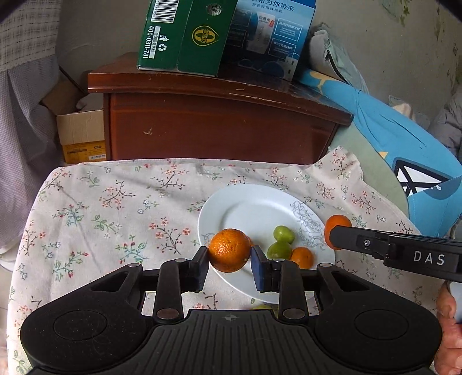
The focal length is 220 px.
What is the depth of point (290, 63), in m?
0.46
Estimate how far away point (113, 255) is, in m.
0.22
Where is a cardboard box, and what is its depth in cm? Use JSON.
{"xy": [185, 34], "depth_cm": 21.4}
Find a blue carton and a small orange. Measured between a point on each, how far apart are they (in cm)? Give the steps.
Blue carton: at (268, 31), depth: about 41.4 cm
Small orange: at (230, 246), depth: about 14.0 cm
Difference across the image: about 46.1 cm
Depth difference = 41.4 - 14.0 = 27.4 cm
Distance = sqrt(difference across the image^2 + depth difference^2) = sqrt(46.1^2 + 27.4^2) = 53.6 cm
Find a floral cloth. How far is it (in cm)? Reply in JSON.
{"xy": [97, 218], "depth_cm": 25.0}
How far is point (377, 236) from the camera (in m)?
0.12
